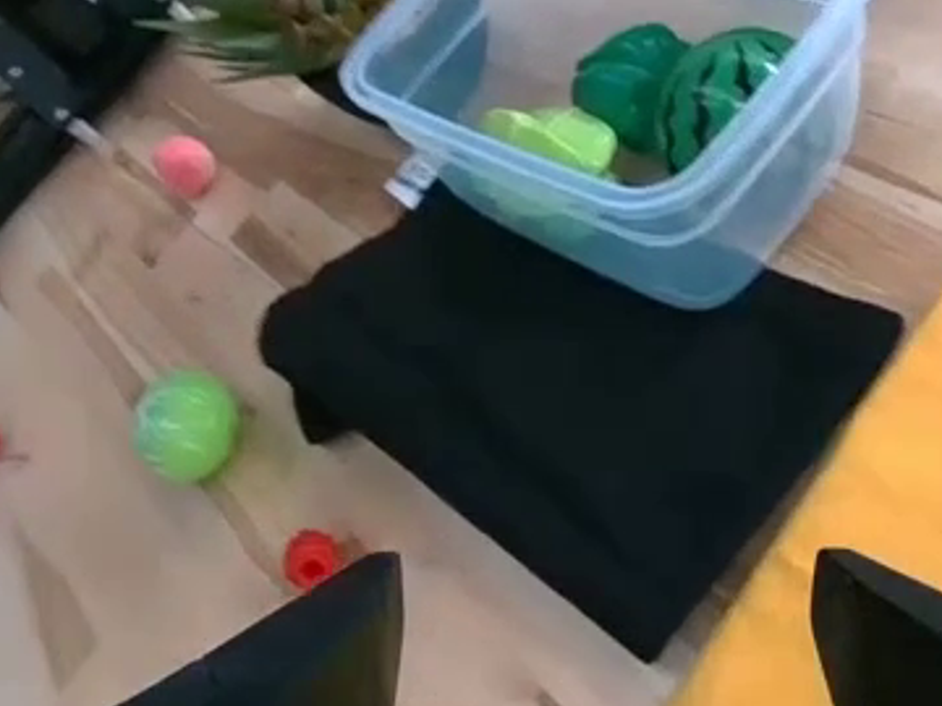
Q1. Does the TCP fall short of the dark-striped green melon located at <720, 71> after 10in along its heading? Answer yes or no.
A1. No

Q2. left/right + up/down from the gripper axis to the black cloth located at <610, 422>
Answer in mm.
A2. Right 16mm, down 47mm

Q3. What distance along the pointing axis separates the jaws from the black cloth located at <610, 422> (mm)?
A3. Around 196mm

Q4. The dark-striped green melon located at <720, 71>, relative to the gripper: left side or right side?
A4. Right

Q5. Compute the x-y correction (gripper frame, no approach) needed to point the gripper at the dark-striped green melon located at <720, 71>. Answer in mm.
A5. Right 50mm, up 72mm

